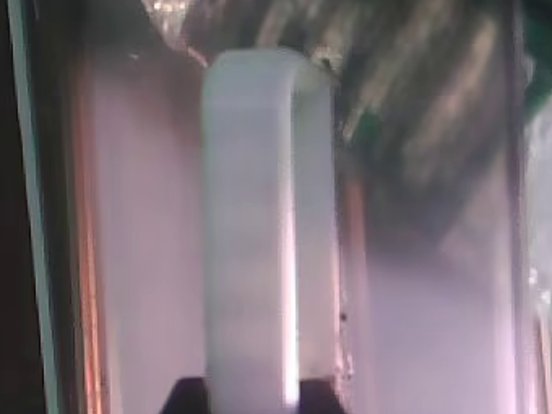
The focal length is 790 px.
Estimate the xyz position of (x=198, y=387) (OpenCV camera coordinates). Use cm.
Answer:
(-1.0, 2.4, 10.8)

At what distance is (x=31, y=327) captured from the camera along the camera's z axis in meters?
0.32

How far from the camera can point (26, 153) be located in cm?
31.6

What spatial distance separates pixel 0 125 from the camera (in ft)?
1.04

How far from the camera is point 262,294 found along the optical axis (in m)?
0.10

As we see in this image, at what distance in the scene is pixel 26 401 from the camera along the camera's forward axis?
12.71 inches

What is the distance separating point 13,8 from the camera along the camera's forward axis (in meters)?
0.31

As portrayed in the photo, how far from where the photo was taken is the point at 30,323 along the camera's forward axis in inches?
12.62

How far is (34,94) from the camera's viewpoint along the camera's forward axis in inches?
12.32

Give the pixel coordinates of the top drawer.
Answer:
(432, 370)
